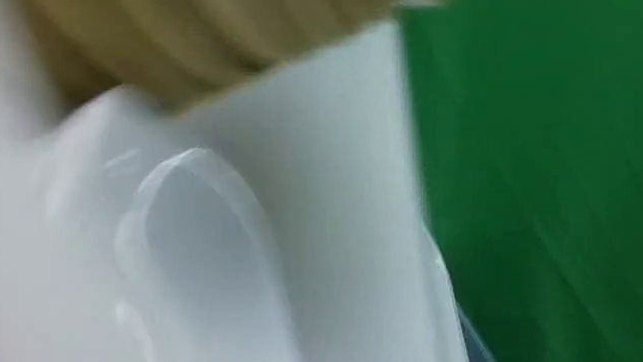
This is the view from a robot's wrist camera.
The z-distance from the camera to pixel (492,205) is 72 cm.
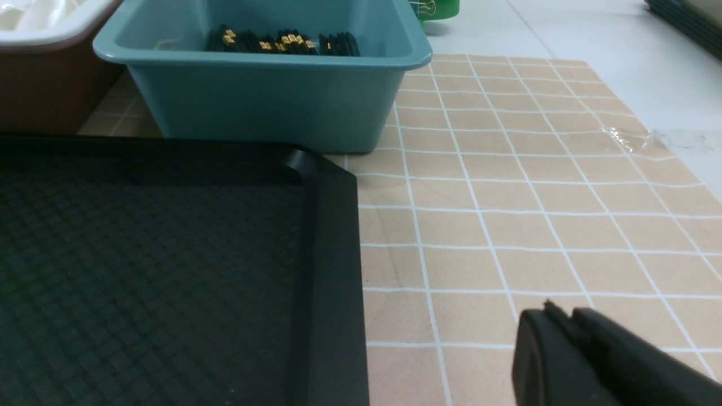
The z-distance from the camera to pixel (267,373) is 26 cm.
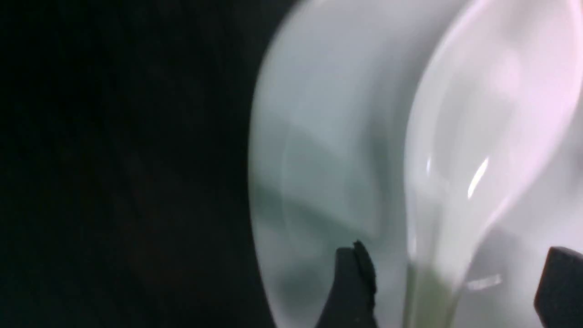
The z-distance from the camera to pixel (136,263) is 16 cm.
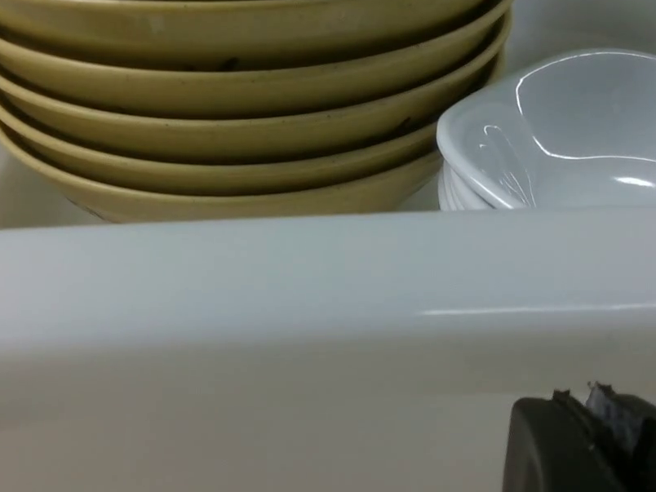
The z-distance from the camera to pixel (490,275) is 13 cm.
